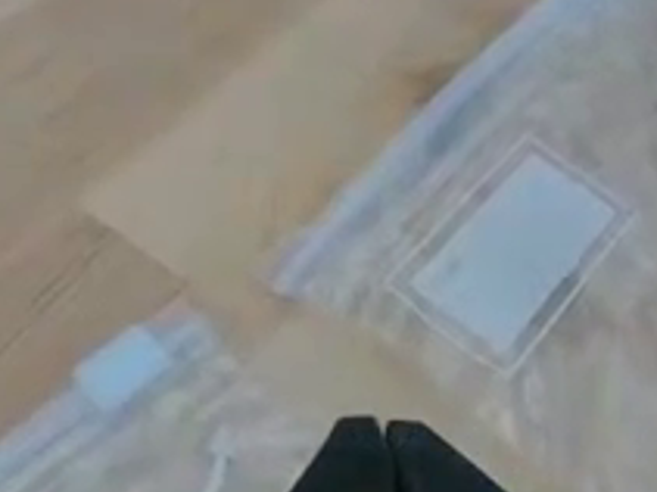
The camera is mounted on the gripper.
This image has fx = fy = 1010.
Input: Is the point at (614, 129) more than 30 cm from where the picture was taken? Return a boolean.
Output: false
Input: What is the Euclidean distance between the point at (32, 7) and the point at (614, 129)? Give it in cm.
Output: 12.7 cm
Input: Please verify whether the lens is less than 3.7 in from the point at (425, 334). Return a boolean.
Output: false
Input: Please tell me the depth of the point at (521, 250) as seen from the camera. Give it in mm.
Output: 197 mm
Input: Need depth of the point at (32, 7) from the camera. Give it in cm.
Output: 21.3 cm
